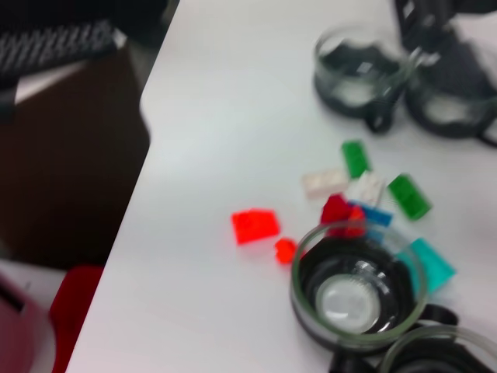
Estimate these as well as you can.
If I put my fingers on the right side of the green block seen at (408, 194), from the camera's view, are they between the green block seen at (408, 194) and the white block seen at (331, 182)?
no
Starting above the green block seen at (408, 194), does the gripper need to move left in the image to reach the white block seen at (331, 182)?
yes
